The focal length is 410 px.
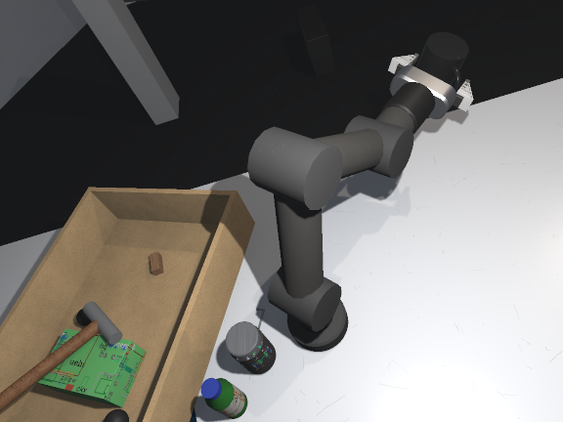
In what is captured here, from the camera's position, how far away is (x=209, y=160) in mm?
2595

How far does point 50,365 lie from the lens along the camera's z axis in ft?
2.477

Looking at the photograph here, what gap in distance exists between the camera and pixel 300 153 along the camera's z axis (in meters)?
0.479

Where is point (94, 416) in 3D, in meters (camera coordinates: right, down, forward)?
(-0.349, 0.384, 0.784)

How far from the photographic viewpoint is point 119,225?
107.3 cm

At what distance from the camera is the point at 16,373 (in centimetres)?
84.5

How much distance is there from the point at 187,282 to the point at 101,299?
21.0 cm

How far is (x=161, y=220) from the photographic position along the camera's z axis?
1035mm

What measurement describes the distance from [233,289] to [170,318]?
14.2 centimetres

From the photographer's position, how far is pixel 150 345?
0.841 metres

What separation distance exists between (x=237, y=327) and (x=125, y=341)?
0.241 metres

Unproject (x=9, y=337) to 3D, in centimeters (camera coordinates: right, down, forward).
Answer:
(-53.6, 24.9, 82.8)

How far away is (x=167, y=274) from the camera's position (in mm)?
935

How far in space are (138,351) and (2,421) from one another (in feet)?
0.993

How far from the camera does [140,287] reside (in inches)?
36.79

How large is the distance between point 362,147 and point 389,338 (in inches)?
13.69

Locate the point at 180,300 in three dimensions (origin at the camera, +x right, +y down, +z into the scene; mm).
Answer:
(-214, 190, 885)
